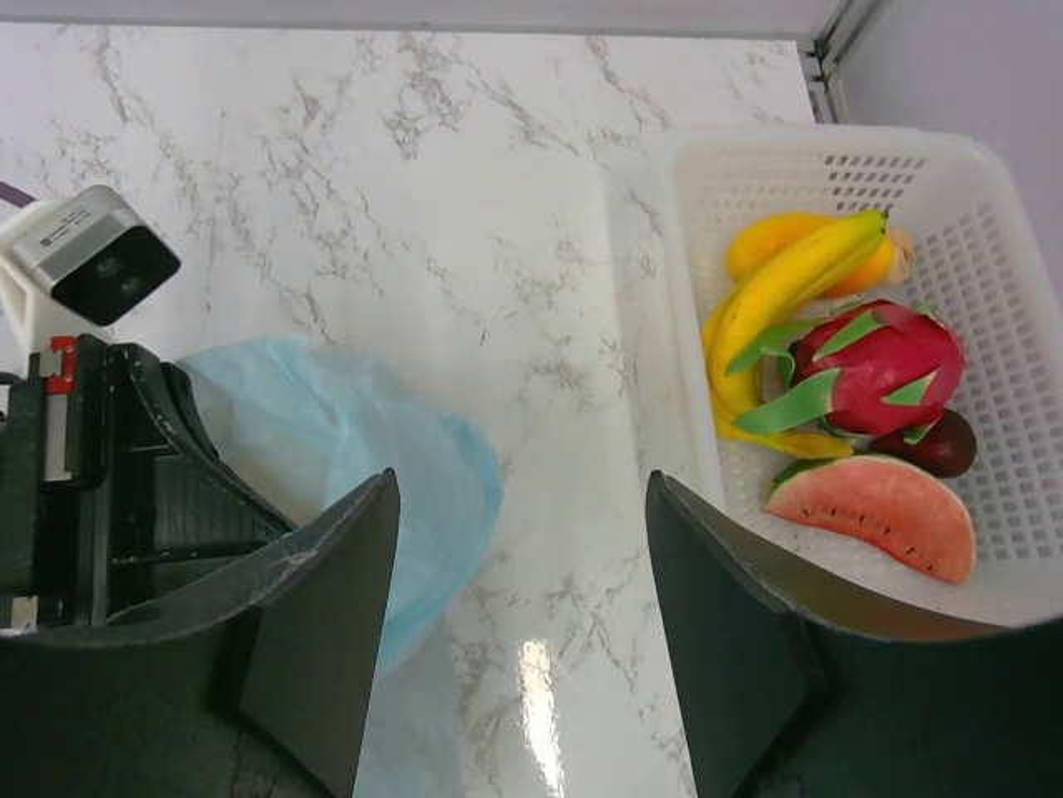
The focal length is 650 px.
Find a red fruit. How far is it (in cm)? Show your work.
Position in the image: (909, 348)
Edge pixels: (861, 306), (894, 431)
Span in pixels = √((894 − 861)² + (431 − 306)²) = 129 px
Actual span ≈ 8.5 cm
Depth = focal length × actual span / span in pixels = 650 × 8.5 / 129 = 42.8 cm
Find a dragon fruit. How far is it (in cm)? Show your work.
Position in the image: (876, 369)
Edge pixels: (781, 363), (960, 373)
Span in pixels = √((960 − 781)² + (373 − 363)²) = 179 px
Actual span ≈ 12.2 cm
Depth = focal length × actual span / span in pixels = 650 × 12.2 / 179 = 44.3 cm
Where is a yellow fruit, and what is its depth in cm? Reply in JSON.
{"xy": [773, 233], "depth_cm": 47.7}
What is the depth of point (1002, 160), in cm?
46.0
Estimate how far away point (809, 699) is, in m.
0.063
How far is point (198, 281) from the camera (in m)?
0.484
